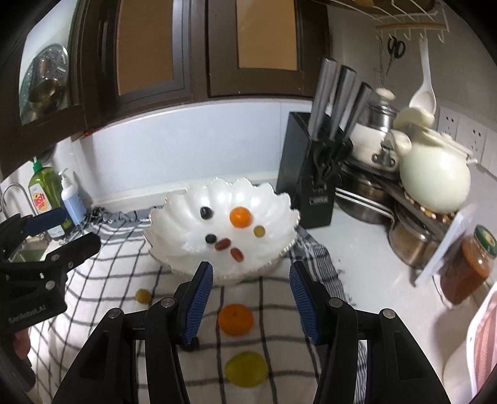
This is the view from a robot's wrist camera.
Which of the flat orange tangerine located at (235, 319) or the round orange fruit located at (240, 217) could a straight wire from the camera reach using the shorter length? the flat orange tangerine
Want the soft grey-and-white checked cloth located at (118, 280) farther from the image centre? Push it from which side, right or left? right
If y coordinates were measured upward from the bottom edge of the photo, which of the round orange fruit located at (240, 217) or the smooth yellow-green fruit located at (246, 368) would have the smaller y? the smooth yellow-green fruit
